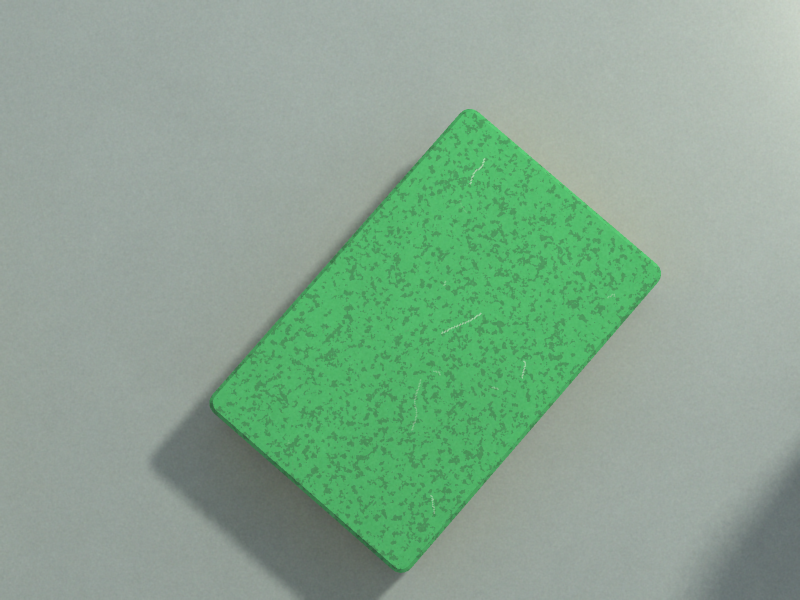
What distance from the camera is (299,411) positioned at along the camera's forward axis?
1.998 ft

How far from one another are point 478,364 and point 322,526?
6.8cm

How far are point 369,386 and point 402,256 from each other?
3.7 centimetres

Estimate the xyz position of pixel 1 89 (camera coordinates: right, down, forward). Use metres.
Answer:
(-0.115, -0.061, 0.650)

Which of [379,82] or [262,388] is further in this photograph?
[379,82]

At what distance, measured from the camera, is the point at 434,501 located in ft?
1.989

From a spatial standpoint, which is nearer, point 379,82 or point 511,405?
point 511,405

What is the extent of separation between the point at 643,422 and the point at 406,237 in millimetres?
89

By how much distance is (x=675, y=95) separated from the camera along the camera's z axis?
0.649 metres

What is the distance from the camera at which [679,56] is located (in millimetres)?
650

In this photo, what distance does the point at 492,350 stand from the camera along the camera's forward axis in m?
0.611

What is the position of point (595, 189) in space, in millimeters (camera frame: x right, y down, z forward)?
(56, -32, 646)

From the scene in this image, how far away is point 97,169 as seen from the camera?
0.647 meters

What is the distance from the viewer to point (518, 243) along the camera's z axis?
61.4 cm

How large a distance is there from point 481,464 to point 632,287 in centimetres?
6.4

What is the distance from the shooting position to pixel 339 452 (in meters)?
0.608

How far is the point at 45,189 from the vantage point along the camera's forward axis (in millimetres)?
647

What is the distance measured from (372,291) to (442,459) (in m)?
0.050

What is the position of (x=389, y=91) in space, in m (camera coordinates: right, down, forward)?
(-0.003, -0.060, 0.649)

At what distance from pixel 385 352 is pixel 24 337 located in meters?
0.108
